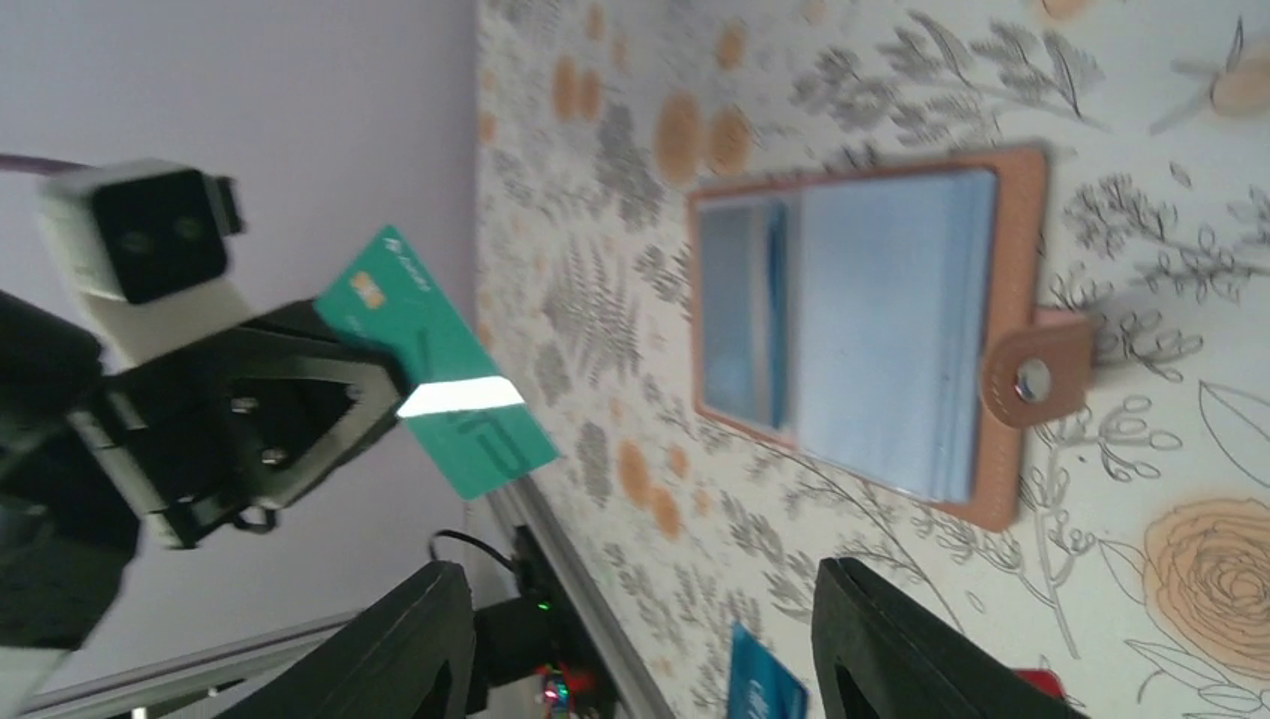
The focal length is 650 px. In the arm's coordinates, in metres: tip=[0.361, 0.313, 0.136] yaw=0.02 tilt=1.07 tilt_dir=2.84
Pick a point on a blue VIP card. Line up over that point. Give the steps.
Blue VIP card: at (764, 689)
Spot straight below the gripper: (1115, 453)
Error right in the picture ≈ -0.135 m
Error up in the picture ≈ -0.151 m
Picture right, in the arm's axes = (cos(yaw), sin(yaw)) = (cos(0.02), sin(0.02)) = (1.000, 0.020)
Picture up, in the arm's axes = (-sin(yaw), cos(yaw)) = (-0.020, 1.000)
Move = error right × picture right + error up × picture up = -0.135 × (1.000, 0.020) + (-0.151) × (-0.020, 1.000) = (-0.132, -0.154) m
Goal = tip + move = (0.361, 0.313) + (-0.132, -0.154) = (0.229, 0.159) m
Length of the move = √((-0.132)² + (-0.154)²) = 0.203 m
Lined up already (within 0.02 m)? 0.203 ≥ 0.02, so no
